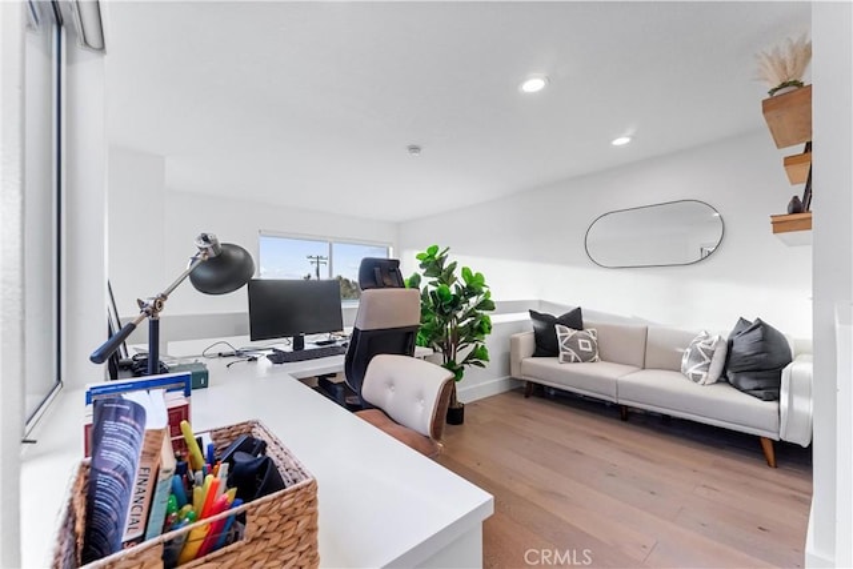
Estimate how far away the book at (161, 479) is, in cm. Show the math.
Edge pixels: (168, 430), (146, 540)
Physical size across the view: about 12.0 cm
Size in the image = sqrt((168 - 146)^2 + (540 - 430)^2) = 112 px
Focal length: about 340 px
Distance from the camera = focal length * physical size / size in the image = 340 * 12.0 / 112 = 36.4 cm
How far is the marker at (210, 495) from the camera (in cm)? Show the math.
Edge pixels: (214, 477), (204, 519)
Physical size across the view: about 5.4 cm
Size in the image = sqrt((214 - 204)^2 + (519 - 477)^2) = 43 px
Distance from the camera = focal length * physical size / size in the image = 340 * 5.4 / 43 = 42.7 cm
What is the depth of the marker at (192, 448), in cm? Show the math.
Edge pixels: (185, 420), (200, 470)
Physical size across the view: about 7.9 cm
Size in the image = sqrt((200 - 185)^2 + (470 - 420)^2) = 52 px
Distance from the camera = focal length * physical size / size in the image = 340 * 7.9 / 52 = 51.7 cm
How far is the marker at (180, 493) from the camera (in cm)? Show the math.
Edge pixels: (174, 475), (183, 505)
Physical size across the view: about 4.0 cm
Size in the image = sqrt((183 - 174)^2 + (505 - 475)^2) = 31 px
Distance from the camera = focal length * physical size / size in the image = 340 * 4.0 / 31 = 43.9 cm
